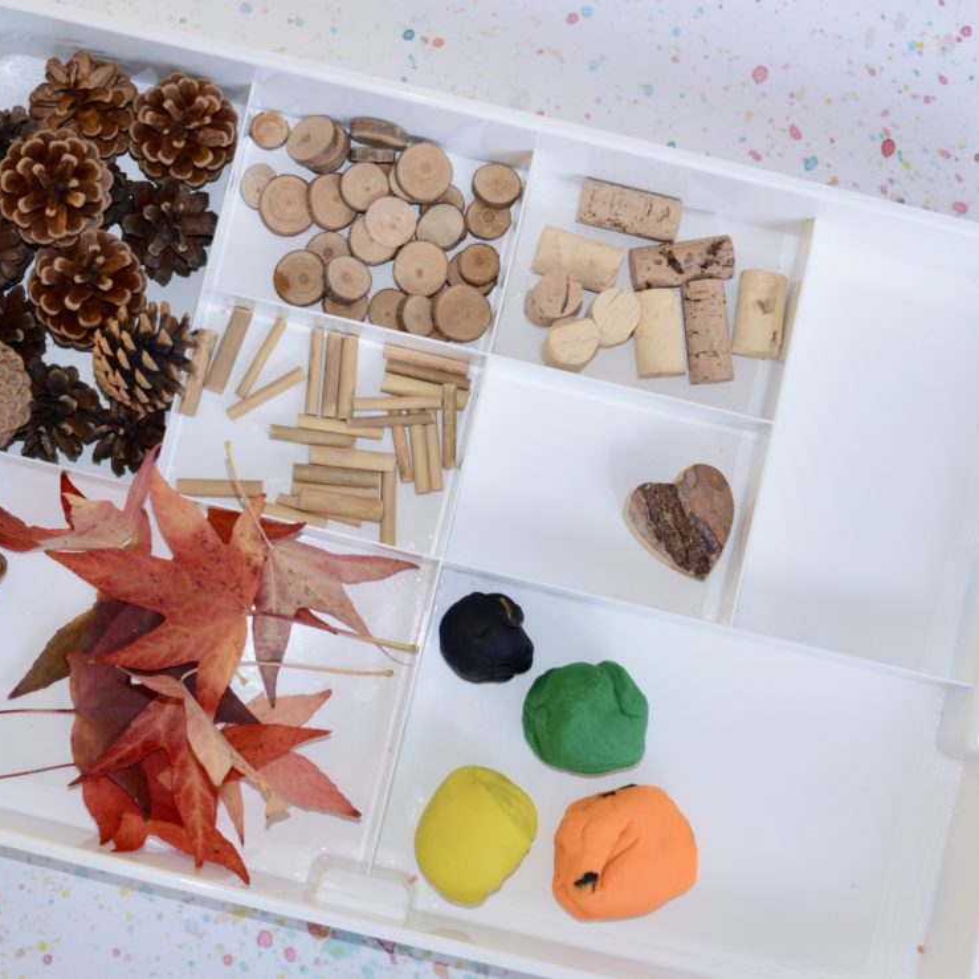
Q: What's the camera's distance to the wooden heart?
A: 66.3 centimetres
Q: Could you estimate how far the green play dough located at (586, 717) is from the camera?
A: 63.7 centimetres
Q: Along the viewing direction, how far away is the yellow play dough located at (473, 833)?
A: 63.4 centimetres
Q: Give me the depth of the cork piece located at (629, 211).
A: 67.1 centimetres
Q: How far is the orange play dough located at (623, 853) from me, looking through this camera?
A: 64.0 centimetres
